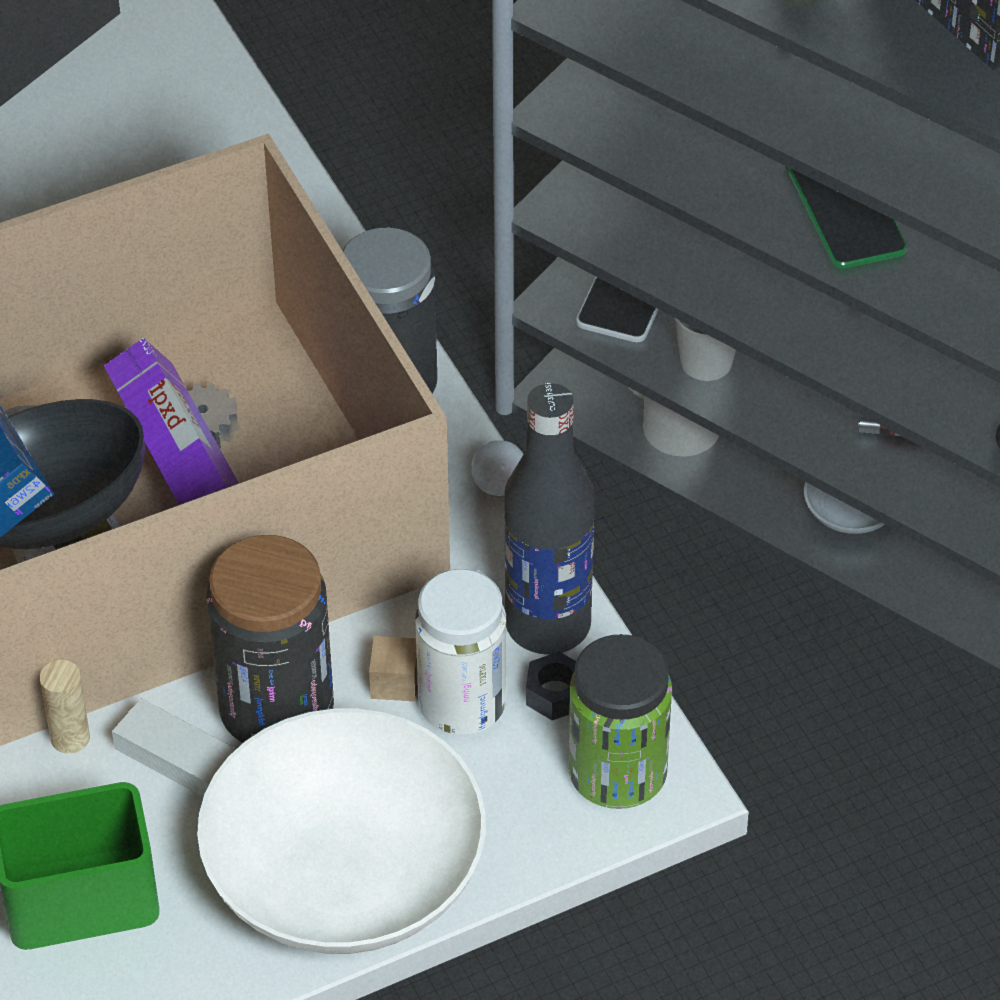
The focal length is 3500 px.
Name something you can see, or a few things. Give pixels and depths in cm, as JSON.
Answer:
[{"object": "jar", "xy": [461, 652], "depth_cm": 229.9}, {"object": "ball", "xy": [495, 466], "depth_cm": 248.0}]

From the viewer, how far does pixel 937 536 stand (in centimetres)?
347.4

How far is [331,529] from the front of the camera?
2.36m

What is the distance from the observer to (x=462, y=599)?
2.30 metres

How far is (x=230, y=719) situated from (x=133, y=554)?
0.466 feet

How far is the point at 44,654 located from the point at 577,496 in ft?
1.21

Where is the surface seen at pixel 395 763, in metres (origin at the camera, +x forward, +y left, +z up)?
(2.329, 0.070, -0.175)

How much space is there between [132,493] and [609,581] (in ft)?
3.91

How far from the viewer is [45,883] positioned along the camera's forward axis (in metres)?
2.21

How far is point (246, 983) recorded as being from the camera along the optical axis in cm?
224.9

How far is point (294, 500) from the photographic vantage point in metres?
2.32

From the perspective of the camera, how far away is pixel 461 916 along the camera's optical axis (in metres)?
2.28

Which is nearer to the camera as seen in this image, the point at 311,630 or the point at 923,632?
the point at 311,630

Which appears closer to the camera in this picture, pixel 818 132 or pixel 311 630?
pixel 311 630

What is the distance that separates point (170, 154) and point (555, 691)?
2.016ft

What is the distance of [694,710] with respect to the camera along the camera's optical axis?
3529 millimetres

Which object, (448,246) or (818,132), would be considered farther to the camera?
(448,246)

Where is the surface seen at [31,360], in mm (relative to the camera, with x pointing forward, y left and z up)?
(2553, 342, 102)
